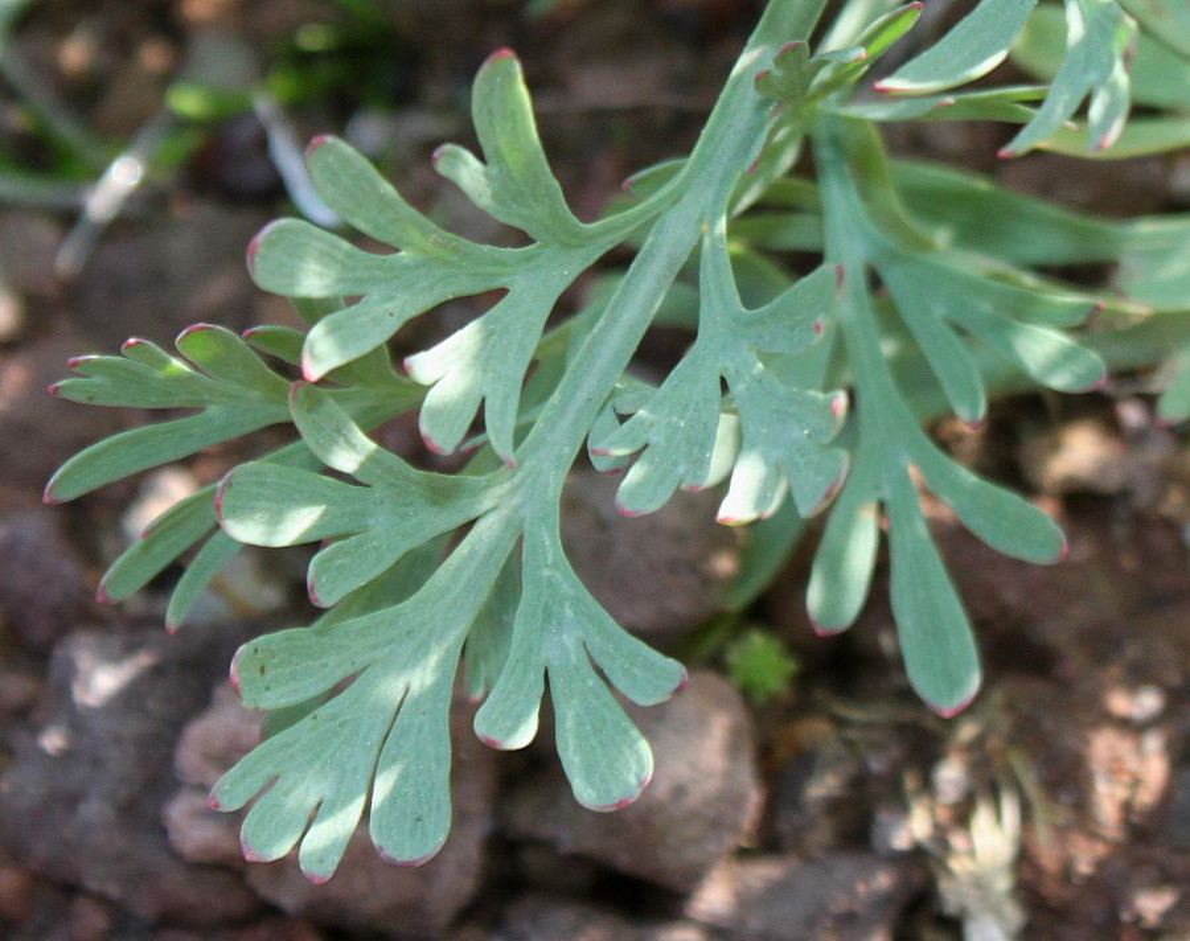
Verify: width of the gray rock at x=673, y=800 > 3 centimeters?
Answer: no
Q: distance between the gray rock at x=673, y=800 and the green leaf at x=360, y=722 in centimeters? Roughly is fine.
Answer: 3
